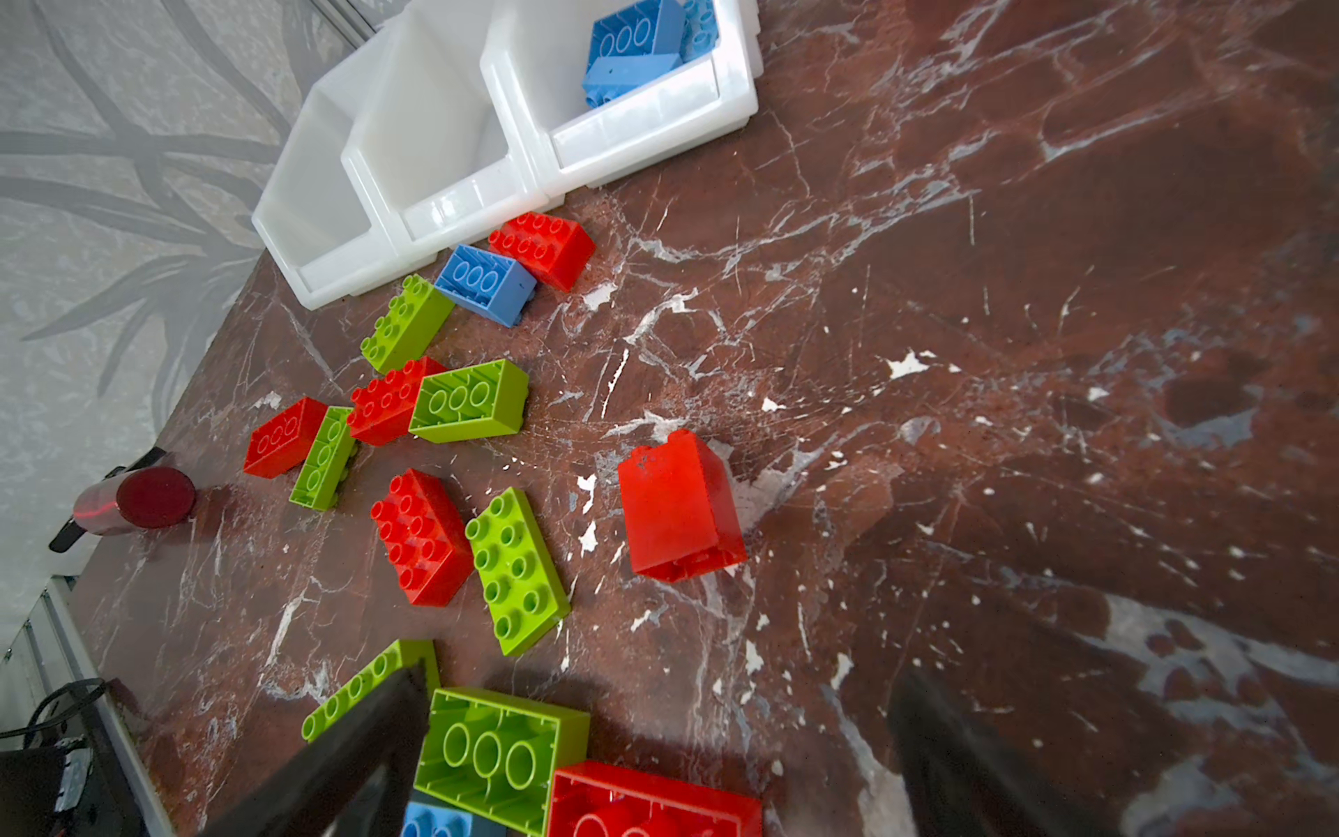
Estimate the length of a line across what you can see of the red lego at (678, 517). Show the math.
Real span: about 4.6 cm
Opposite edges: (662, 446), (693, 577)
Span in pixels = sqrt((693 - 662)^2 + (577 - 446)^2) = 135 px
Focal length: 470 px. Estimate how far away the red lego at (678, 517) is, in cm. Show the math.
Depth = focal length * real span / span in pixels = 470 * 4.6 / 135 = 16.0 cm
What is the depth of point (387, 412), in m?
0.28
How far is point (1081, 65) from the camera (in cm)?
17.9
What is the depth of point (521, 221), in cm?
28.0
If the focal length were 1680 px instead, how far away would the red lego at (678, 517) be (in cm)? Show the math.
Depth = focal length * real span / span in pixels = 1680 * 4.6 / 135 = 57.2 cm
